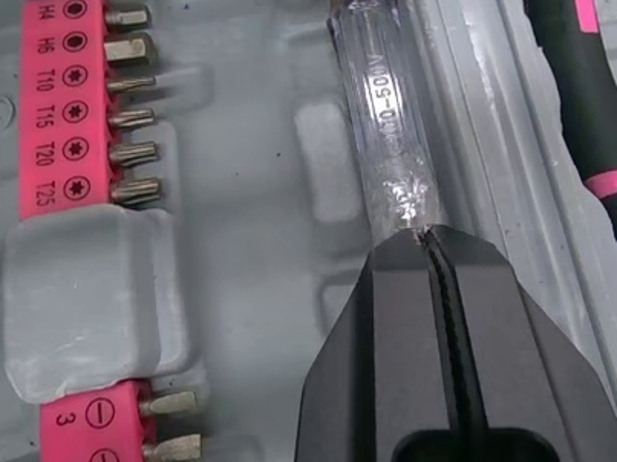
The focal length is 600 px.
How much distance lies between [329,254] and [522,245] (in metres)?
0.04

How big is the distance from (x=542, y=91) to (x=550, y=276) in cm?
3.5

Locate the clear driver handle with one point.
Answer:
[383, 121]

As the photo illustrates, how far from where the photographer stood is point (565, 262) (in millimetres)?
99

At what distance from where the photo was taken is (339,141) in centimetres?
11.6

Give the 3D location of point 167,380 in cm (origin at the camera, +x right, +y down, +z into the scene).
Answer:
(-2.5, 2.6, 11.0)

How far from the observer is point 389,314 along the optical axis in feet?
0.23

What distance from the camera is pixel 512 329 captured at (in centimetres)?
6.7

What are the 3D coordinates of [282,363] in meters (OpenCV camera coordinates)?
(-0.005, 0.024, 0.111)

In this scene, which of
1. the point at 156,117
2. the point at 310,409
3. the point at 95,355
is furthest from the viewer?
the point at 156,117

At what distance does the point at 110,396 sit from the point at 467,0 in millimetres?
96

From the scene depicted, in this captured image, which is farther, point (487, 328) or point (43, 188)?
point (43, 188)

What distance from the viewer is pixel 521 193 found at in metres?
0.10

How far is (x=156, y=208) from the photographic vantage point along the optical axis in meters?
0.11

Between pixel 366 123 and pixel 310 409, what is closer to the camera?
pixel 310 409

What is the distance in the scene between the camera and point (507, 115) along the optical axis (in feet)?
0.35

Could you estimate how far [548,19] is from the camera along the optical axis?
4.45 inches

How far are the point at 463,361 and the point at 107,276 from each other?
2.64 inches
